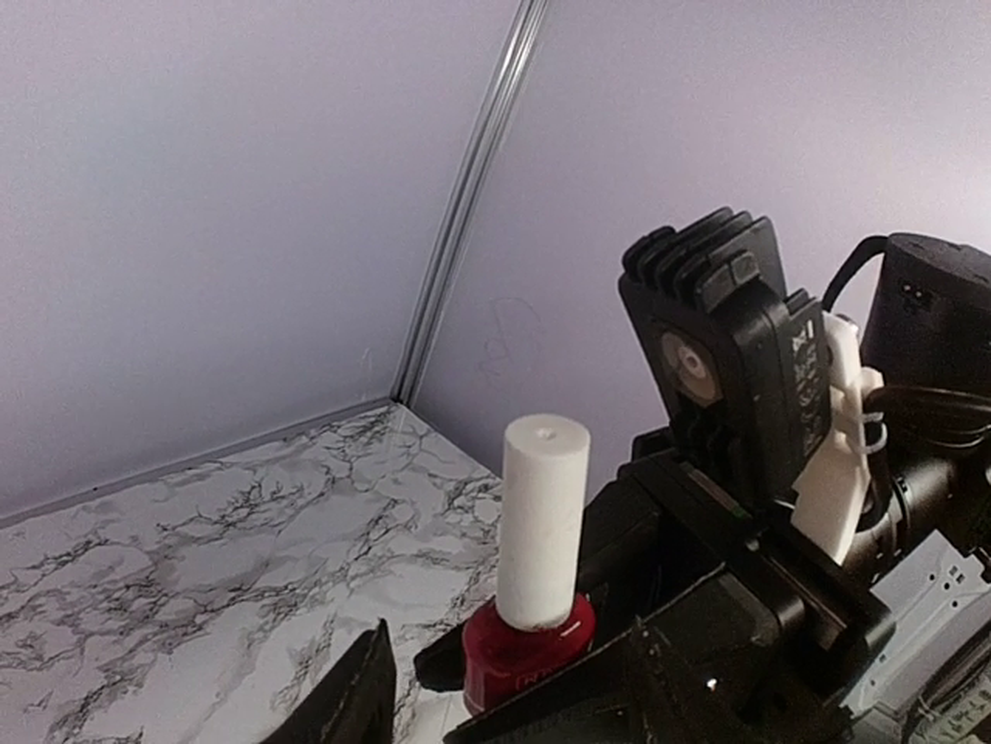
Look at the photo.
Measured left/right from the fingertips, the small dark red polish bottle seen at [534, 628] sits 5 mm to the right.
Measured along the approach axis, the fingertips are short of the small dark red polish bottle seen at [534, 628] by 10 mm.
